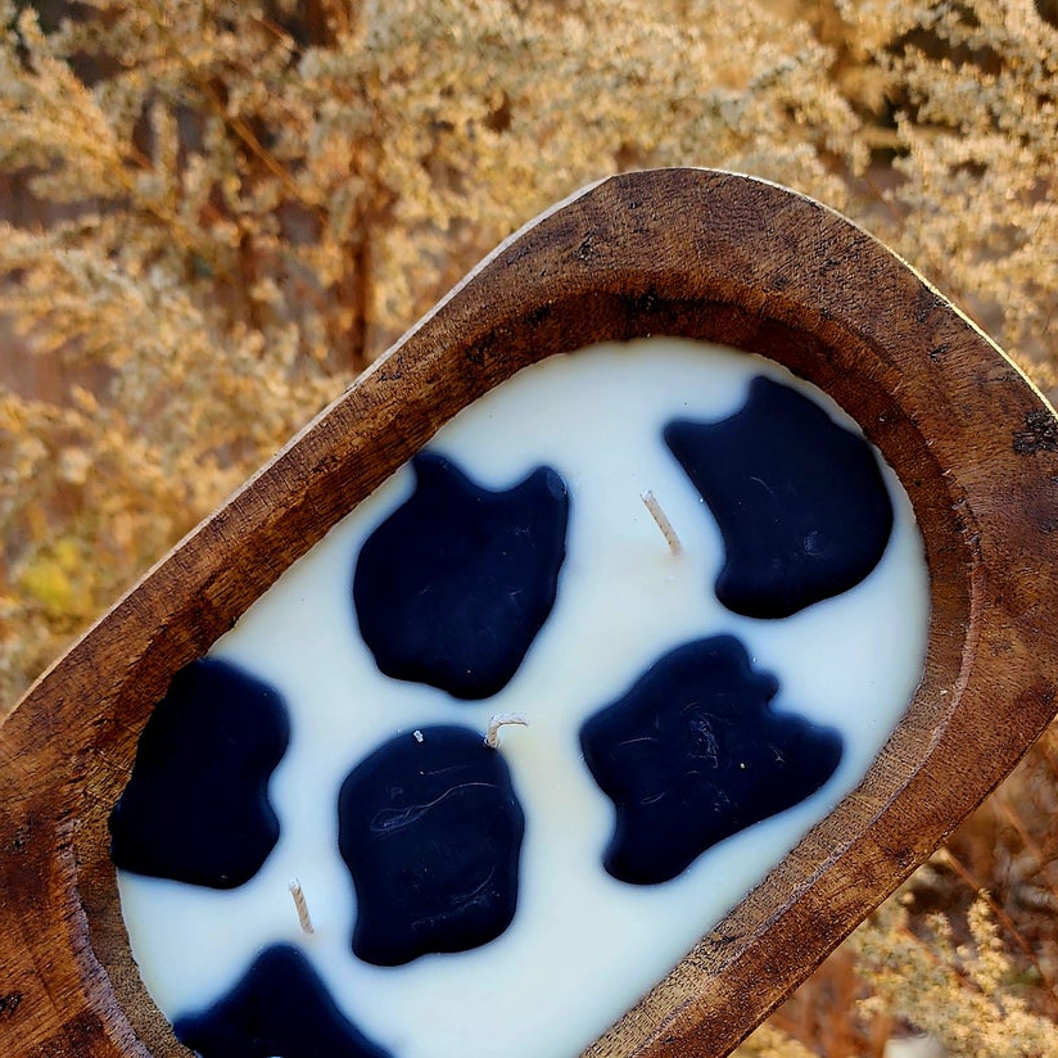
Does the cow print candle measure less than 15 cm from side to side?

Yes.

What's the camera depth reading for the cow print candle?

28.6 cm from the camera.

What does the cow print candle measure lengthwise?

Approximately 15.9 cm.

